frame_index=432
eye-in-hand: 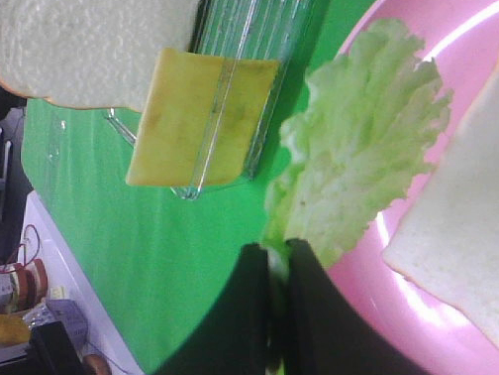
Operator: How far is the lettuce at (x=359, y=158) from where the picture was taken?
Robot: Estimated at 12.1 centimeters.
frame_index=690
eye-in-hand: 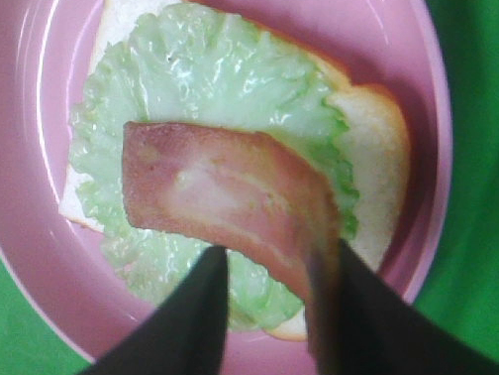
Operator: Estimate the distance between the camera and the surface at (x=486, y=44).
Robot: 14.9 centimeters, roughly.
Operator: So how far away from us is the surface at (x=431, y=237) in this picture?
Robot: The depth is 13.4 centimeters.
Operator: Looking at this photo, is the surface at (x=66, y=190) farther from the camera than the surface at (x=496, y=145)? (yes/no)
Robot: Yes
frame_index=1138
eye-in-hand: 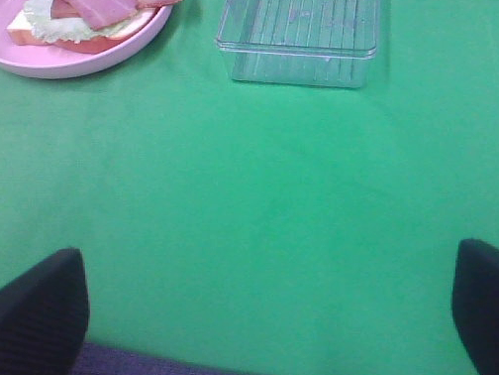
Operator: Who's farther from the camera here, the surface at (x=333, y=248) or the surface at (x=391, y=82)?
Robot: The surface at (x=391, y=82) is farther.
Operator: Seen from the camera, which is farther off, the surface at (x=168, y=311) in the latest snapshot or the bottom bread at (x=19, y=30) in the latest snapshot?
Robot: The bottom bread at (x=19, y=30) in the latest snapshot is deeper.
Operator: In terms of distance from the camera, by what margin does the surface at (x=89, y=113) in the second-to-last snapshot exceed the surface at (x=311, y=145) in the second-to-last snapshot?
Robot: Roughly 4.1 centimeters farther from the camera.
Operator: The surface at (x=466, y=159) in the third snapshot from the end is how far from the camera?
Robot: Depth: 18.0 centimeters.
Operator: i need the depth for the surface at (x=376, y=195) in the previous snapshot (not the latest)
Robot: I'd say 14.5 centimeters.
